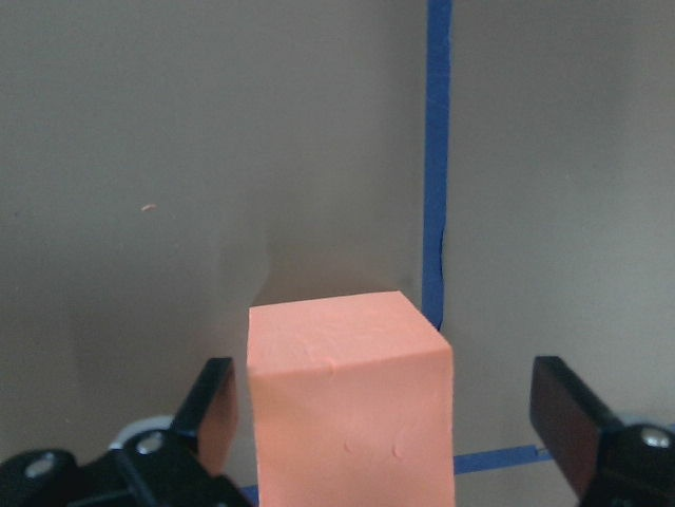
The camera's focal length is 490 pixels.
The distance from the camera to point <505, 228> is 21.3 cm.
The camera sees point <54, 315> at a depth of 18.6 cm.
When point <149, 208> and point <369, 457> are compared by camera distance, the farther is point <149, 208>.
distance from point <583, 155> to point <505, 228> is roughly 4.6 cm
